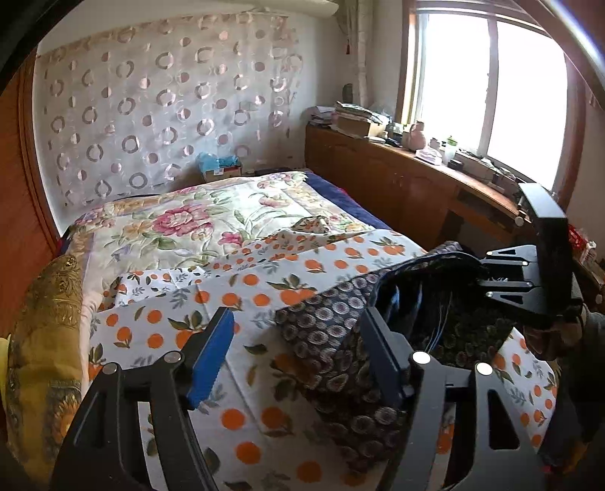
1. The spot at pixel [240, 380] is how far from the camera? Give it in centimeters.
It's about 19.8 centimeters away.
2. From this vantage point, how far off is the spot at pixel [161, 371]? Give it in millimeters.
Depth: 65 millimeters.
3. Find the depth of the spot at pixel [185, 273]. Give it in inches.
Roughly 23.5 inches from the viewpoint.
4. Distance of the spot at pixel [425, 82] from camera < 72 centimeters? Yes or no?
no
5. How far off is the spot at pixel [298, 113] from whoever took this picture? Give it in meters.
Estimated at 1.871 meters.
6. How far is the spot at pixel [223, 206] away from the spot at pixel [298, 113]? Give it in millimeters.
About 1423 millimeters.
